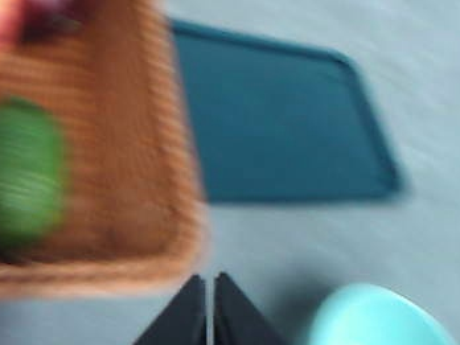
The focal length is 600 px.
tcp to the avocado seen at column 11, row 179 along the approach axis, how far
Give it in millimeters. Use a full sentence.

Along the gripper's pointing direction, the avocado seen at column 11, row 179 lies ahead of the fingertips by 161 mm.

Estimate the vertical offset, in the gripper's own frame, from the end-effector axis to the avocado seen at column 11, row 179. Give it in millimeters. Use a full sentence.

In the gripper's frame, the vertical correction needed to align with the avocado seen at column 11, row 179 is 45 mm down.

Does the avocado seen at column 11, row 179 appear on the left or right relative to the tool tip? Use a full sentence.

Measured against the claw, the avocado seen at column 11, row 179 lies left.

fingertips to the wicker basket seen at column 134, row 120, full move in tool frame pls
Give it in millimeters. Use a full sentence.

The fingertips will meet the wicker basket seen at column 134, row 120 after a gripper-frame move of 47 mm to the left, 40 mm down and 238 mm forward.

